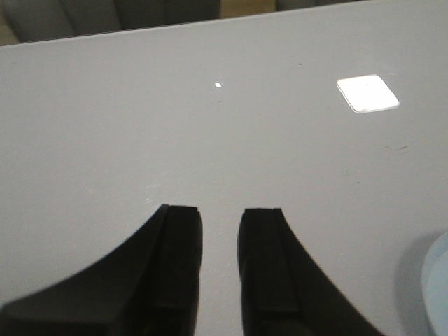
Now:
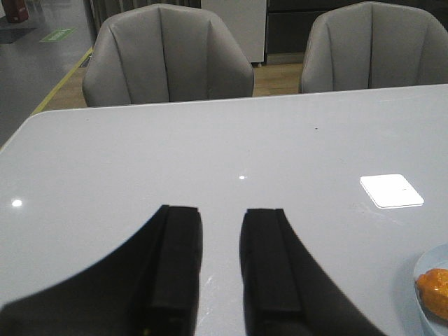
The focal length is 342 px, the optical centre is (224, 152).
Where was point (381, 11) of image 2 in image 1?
out of view
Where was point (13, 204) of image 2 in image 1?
out of view
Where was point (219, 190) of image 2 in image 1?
[186, 158]
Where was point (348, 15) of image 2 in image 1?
out of view
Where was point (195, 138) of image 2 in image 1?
[153, 84]
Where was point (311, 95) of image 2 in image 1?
[292, 13]
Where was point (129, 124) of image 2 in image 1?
[69, 67]
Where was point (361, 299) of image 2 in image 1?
[358, 298]
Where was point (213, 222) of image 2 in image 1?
hidden
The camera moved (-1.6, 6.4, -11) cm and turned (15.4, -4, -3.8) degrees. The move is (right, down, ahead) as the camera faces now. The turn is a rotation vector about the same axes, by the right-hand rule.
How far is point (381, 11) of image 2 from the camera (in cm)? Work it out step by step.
In image 1: out of view, so can't triangulate
Depth by eye ≈ 101.1 cm
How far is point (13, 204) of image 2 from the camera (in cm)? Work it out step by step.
In image 1: out of view, so can't triangulate
Depth by eye ≈ 52.6 cm
